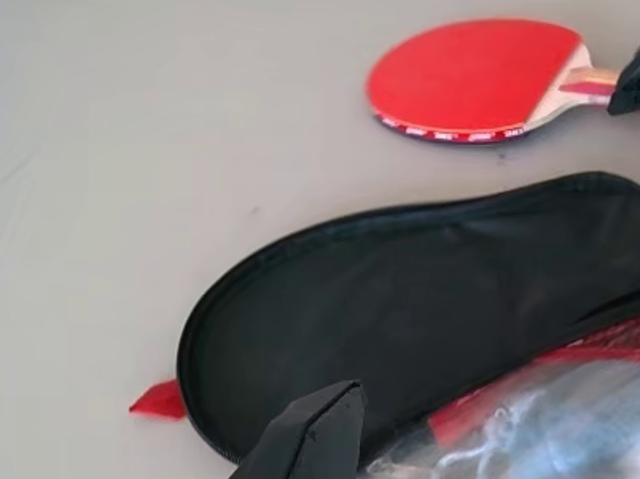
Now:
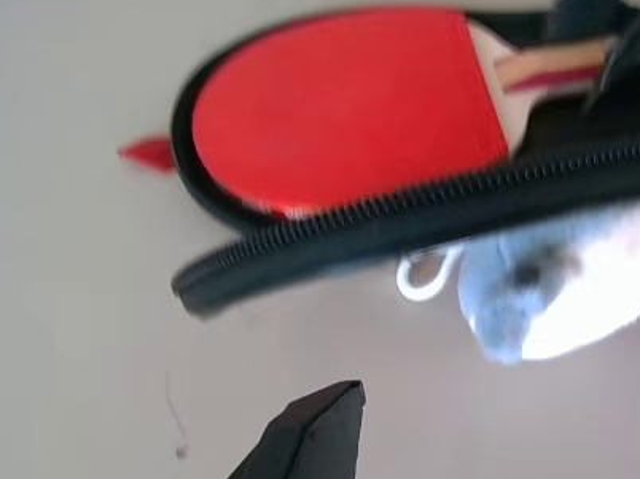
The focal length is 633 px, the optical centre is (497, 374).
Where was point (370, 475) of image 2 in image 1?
out of view
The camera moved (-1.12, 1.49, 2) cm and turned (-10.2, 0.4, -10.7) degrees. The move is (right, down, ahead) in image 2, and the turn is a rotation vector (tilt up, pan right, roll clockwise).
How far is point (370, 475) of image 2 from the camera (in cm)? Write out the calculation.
Same point in image 1: out of view, so can't triangulate
Depth by eye ≈ 23.2 cm
